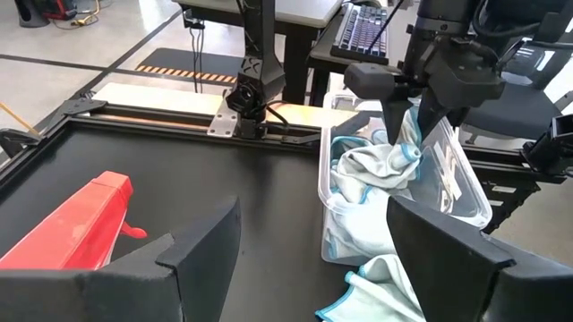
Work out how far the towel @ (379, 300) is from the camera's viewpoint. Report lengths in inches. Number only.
13.3
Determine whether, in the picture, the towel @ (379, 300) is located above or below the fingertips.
below
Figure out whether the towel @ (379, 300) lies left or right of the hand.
right
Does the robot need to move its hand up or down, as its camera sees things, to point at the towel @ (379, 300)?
down
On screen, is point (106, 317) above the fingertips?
no
